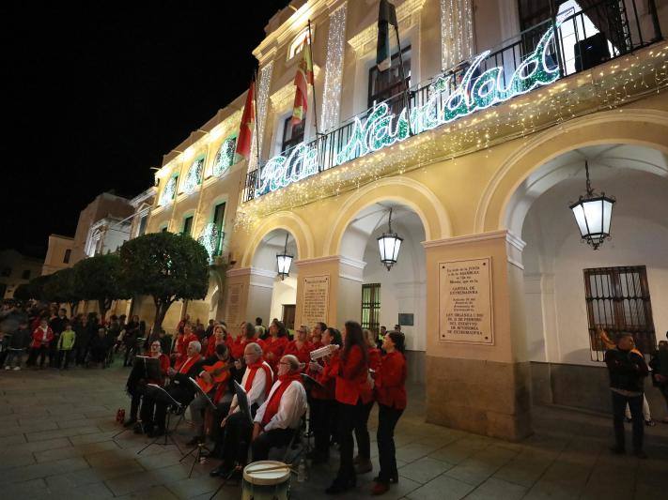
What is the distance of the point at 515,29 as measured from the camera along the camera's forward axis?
7.25 m

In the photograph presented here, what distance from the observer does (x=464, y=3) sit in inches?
311

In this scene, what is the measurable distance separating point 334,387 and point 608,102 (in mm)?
5656

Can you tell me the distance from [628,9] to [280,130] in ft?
31.6

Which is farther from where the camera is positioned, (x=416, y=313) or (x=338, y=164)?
(x=416, y=313)

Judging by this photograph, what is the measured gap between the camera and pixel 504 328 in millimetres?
5558

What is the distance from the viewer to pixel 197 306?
43.6ft

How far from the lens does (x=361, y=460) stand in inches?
158

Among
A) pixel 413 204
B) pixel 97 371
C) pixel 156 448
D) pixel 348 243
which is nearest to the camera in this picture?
pixel 156 448

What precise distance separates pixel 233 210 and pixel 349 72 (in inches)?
243

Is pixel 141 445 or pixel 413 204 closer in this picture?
pixel 141 445

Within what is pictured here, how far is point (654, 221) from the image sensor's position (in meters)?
7.54

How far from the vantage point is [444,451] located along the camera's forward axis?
4.70 m

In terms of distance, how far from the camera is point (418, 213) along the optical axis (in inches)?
279

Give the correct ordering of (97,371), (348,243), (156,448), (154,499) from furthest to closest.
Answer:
(97,371)
(348,243)
(156,448)
(154,499)

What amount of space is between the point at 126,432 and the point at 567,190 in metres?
9.84

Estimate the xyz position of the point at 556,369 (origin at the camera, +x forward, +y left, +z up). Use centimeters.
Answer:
(818, -516, -276)

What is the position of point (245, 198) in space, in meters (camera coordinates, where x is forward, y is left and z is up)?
(11.78, 2.99, 1.75)

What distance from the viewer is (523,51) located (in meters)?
6.77

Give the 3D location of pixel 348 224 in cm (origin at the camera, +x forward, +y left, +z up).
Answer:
(825, -33, 60)

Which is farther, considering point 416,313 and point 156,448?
point 416,313

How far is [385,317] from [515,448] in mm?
6771

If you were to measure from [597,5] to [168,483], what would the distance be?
843cm
